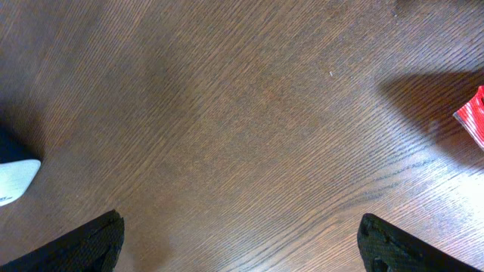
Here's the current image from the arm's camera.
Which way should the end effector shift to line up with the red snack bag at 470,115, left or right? right
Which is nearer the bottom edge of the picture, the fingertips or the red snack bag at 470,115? The fingertips.
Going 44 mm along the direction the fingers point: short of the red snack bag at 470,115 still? Yes.
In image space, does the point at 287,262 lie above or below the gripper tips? Below.
